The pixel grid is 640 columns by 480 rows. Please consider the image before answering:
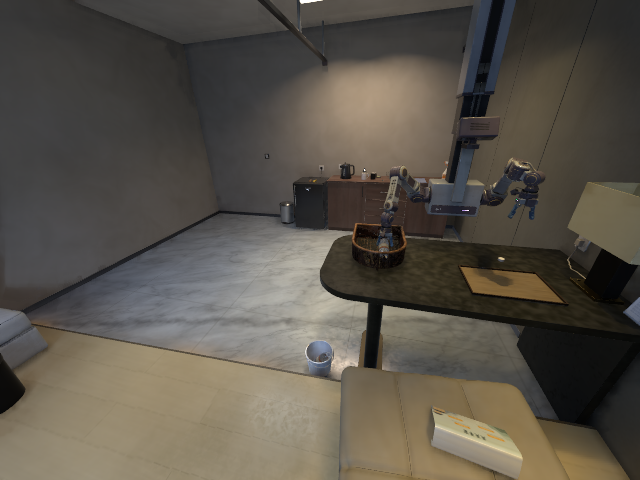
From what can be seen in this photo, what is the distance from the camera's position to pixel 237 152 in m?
4.394

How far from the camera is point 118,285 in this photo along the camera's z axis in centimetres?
277.3

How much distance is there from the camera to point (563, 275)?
52.09 inches

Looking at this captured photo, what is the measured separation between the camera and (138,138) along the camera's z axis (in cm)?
329.2

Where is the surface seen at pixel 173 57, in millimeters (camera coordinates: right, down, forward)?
(-2262, -2818, 3706)

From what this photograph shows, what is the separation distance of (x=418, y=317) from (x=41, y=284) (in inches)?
148.51

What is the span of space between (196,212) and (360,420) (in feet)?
14.549

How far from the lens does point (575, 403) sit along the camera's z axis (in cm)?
131.1

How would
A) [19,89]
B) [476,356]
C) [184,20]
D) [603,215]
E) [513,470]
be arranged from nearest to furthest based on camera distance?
[513,470]
[603,215]
[476,356]
[19,89]
[184,20]

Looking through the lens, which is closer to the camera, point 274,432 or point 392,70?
point 274,432

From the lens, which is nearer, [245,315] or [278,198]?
[245,315]

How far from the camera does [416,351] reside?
1.861 meters

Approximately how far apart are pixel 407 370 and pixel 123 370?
1.952m

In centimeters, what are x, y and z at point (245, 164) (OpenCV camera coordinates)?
(-138.2, -140.1, 445.4)

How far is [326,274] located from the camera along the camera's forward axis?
1395mm

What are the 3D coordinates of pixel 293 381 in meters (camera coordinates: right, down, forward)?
(-0.167, 0.891, 1.512)

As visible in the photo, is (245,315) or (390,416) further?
(245,315)

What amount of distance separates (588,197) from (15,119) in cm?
430.3

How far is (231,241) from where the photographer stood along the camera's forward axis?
3774 mm

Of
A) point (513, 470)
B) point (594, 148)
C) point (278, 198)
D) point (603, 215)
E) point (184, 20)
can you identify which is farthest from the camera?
point (278, 198)

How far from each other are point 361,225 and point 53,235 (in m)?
3.195

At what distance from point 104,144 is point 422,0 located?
4.074 meters

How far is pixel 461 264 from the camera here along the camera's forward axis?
1.454 m
